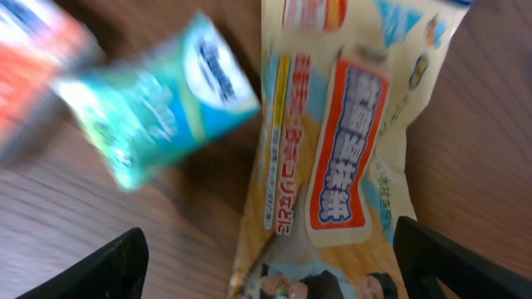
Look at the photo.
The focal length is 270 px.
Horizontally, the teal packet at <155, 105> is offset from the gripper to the left.
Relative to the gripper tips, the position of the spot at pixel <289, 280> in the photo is lower.
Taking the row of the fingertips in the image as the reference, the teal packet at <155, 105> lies above it.
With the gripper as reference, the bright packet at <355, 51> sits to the right.
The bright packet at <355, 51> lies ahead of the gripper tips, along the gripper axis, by 6.9 cm.
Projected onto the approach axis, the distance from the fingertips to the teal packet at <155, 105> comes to 3.7 cm.
